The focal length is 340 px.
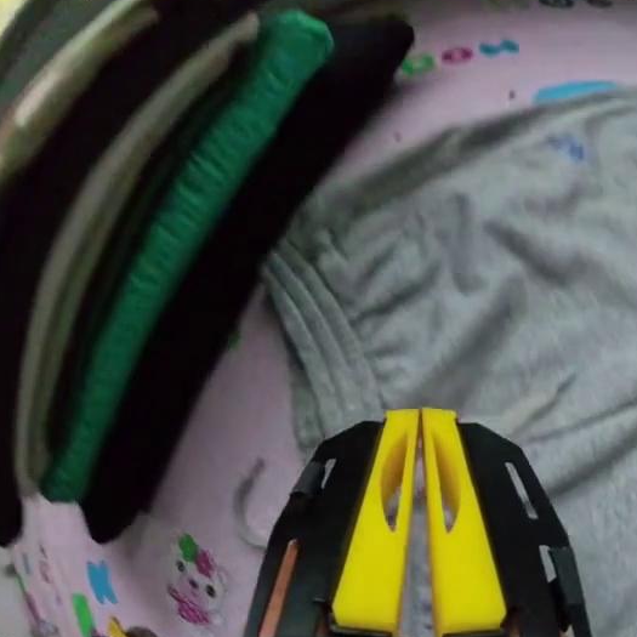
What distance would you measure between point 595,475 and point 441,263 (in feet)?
0.572

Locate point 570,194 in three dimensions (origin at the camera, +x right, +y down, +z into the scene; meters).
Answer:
(0.173, -0.104, 0.204)

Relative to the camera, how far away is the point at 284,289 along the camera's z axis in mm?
288

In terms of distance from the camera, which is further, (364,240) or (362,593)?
(364,240)

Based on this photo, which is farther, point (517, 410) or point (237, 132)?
point (237, 132)

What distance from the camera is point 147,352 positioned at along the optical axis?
278 mm

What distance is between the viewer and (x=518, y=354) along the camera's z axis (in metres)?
0.191

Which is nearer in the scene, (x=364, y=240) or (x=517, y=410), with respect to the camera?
(x=517, y=410)

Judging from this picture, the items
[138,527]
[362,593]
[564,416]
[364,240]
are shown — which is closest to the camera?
[362,593]

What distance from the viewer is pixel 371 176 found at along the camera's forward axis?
25.8 centimetres

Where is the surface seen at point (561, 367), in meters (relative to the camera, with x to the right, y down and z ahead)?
(0.147, 0.022, 0.174)

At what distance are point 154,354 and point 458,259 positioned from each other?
0.250 meters

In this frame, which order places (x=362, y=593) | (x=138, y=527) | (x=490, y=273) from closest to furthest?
(x=362, y=593) → (x=490, y=273) → (x=138, y=527)

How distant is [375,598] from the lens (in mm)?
51

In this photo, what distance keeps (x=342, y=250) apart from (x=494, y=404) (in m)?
0.165

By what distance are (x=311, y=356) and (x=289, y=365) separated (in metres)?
0.040

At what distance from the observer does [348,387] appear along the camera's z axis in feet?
0.765

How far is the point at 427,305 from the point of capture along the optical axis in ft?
0.757

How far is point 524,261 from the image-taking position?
8.10 inches

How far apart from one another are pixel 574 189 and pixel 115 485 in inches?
18.63

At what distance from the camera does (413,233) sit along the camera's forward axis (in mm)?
253

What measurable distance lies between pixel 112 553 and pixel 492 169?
2.082ft

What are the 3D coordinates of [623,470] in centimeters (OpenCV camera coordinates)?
(17.6, 7.8, 13.1)
